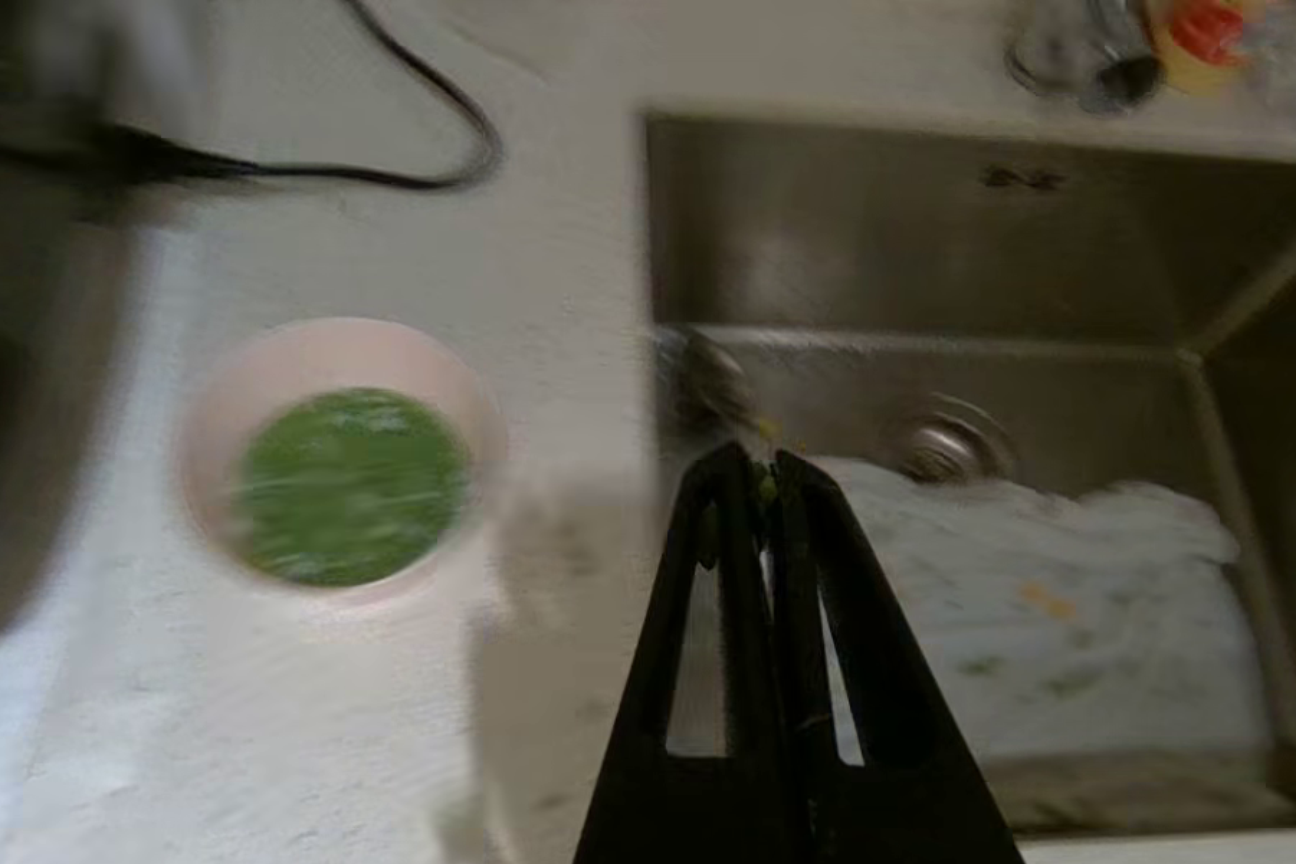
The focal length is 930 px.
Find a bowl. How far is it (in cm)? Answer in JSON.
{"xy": [318, 357], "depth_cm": 40.7}
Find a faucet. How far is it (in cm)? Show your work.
Pixel: (1079, 52)
Edges: (1006, 57), (1157, 57)
Size in pixels = 1157 - 1006 = 151 px
Actual size ~ 8.0 cm
Distance = focal length * actual size / size in pixels = 930 * 8.0 / 151 = 49.3 cm
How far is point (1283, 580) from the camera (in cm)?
68.5
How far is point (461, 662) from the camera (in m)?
0.392
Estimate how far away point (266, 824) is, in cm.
36.2
